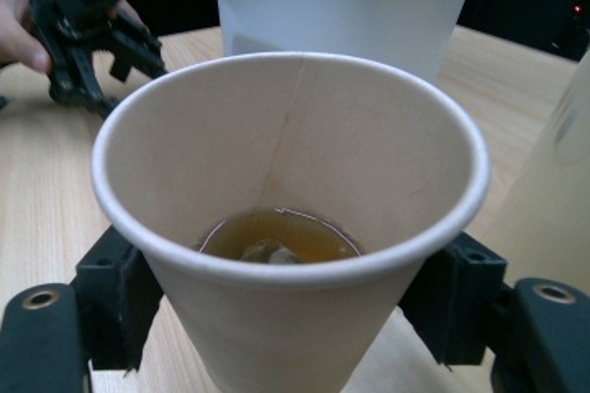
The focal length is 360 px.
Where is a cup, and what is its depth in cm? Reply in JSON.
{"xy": [392, 31], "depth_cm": 22.9}
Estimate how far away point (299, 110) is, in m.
0.10
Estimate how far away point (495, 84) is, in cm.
36.1
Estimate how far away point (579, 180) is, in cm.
12.0
